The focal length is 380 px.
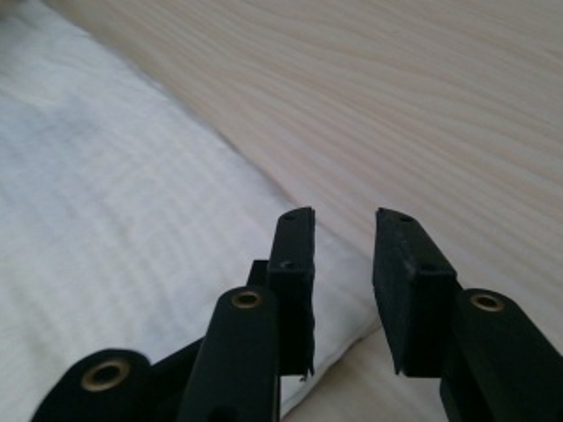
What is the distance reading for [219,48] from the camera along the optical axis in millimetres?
243

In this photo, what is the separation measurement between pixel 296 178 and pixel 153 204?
0.068 metres

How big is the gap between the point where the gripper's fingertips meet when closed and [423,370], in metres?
0.046

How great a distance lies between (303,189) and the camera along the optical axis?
179 millimetres

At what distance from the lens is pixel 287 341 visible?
7.7 centimetres

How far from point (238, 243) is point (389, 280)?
9.3 centimetres

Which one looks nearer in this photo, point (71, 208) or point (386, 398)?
point (386, 398)

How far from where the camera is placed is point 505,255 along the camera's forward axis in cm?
15.0

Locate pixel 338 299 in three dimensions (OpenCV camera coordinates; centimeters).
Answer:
(2.3, 3.5, 15.0)

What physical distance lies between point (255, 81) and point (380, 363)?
16.4cm

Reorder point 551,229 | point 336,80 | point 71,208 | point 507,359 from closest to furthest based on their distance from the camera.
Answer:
point 507,359, point 551,229, point 71,208, point 336,80

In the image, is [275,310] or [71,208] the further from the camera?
[71,208]

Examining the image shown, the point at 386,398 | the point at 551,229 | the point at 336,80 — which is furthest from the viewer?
the point at 336,80

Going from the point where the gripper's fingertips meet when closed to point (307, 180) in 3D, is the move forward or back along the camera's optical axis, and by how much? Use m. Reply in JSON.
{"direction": "forward", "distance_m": 0.070}

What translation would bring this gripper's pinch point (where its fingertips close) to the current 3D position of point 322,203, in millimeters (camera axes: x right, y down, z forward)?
(3, -10, 62)

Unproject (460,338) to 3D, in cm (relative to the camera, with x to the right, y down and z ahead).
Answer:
(3.1, 2.2, 6.4)

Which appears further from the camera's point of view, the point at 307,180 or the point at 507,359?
the point at 307,180

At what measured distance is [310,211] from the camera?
10.4 centimetres

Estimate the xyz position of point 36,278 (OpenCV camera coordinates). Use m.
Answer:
(-0.106, 0.029, 0.171)

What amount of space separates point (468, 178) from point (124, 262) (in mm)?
159

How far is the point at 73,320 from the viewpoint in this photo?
15.9 cm

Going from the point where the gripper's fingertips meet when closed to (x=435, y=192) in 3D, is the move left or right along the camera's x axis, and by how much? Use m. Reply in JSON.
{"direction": "right", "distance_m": 0.054}

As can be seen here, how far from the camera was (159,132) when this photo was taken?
209mm

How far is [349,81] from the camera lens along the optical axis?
0.702 ft

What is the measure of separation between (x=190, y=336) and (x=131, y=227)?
0.199 ft

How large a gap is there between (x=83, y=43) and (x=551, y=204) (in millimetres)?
292

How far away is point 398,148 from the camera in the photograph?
185 mm
